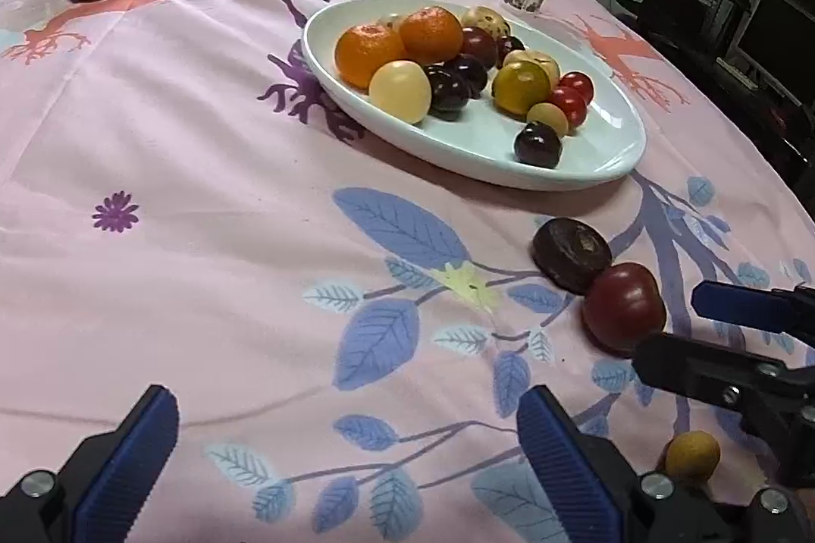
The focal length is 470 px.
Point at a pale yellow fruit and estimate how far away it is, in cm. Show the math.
Position in the image: (398, 89)
Edges: (374, 74), (430, 102)
Size in pixels = sqrt((430 - 374)**2 + (102 - 74)**2) = 63 px
Physical size ~ 3.7 cm
Depth = focal length * physical size / size in pixels = 470 * 3.7 / 63 = 27.6 cm
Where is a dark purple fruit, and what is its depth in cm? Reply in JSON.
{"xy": [537, 147], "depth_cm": 25.2}
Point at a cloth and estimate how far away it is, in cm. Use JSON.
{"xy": [108, 198], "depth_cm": 21.8}
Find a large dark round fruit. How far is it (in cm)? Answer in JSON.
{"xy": [621, 308], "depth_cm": 17.4}
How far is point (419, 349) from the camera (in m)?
0.182
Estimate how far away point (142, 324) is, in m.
0.175
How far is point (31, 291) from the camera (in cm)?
17.6
